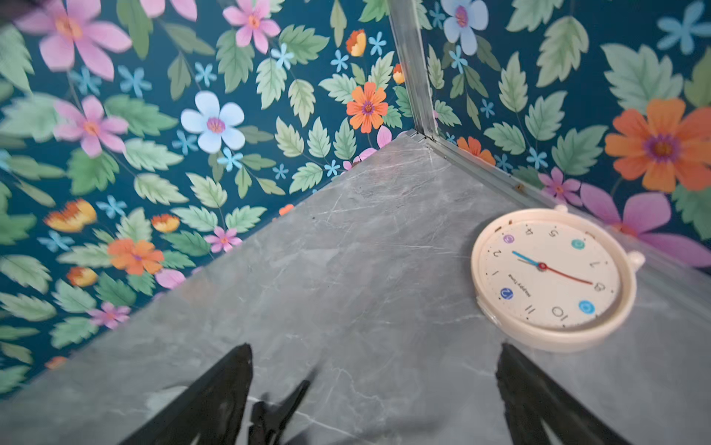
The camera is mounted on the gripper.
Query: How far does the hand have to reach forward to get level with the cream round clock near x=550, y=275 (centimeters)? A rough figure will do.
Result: about 12 cm
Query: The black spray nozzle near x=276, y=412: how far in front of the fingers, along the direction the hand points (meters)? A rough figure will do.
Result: about 0.08 m
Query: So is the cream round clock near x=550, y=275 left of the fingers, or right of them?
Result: right
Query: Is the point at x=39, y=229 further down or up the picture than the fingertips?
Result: up
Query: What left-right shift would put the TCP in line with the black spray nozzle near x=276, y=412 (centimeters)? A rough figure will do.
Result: 9 cm left
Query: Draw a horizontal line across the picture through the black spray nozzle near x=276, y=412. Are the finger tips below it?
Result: no
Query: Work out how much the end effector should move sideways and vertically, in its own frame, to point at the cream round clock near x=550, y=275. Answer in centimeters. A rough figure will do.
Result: 16 cm right / 5 cm down
